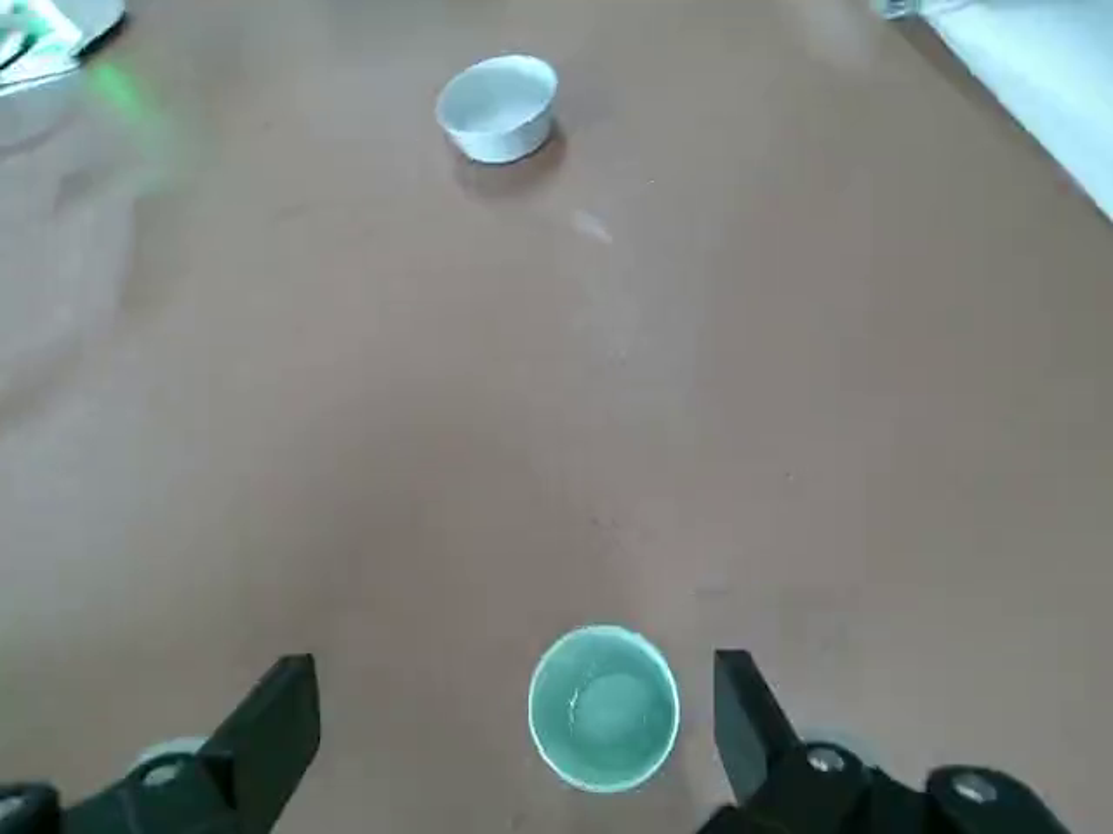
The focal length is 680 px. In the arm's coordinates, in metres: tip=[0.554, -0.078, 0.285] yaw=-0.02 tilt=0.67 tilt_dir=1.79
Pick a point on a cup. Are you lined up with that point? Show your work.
Cup: at (604, 706)
Going straight down, the gripper lands at: (629, 747)
Gap right in the picture ≈ -0.015 m
Gap up in the picture ≈ 0.024 m
Picture right, in the arm's axes = (cos(yaw), sin(yaw)) = (cos(-0.02), sin(-0.02)) = (1.000, -0.020)
Picture up, in the arm's axes = (-sin(yaw), cos(yaw)) = (0.020, 1.000)
Move = gap right × picture right + gap up × picture up = -0.015 × (1.000, -0.020) + 0.024 × (0.020, 1.000) = (-0.015, 0.024) m
New position = tip + move = (0.554, -0.078) + (-0.015, 0.024) = (0.539, -0.054) m
Distance to move = √((-0.015)² + 0.024²) = 0.028 m
Lined up (within 0.02 m)? 0.028 ≥ 0.02, so no
